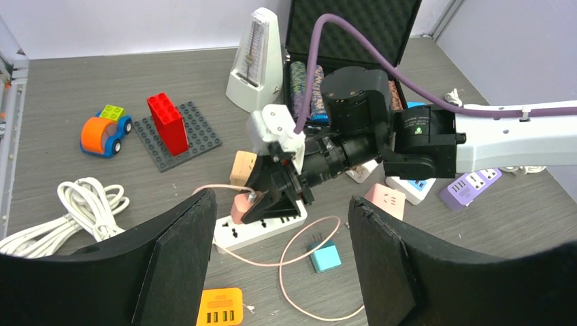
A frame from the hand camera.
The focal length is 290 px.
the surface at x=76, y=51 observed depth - 65.1 cm
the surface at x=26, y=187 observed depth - 47.8 cm
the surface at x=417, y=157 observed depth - 31.7 cm
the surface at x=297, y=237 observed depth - 51.6 cm
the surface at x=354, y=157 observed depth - 35.0 cm
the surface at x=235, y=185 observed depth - 52.1 cm
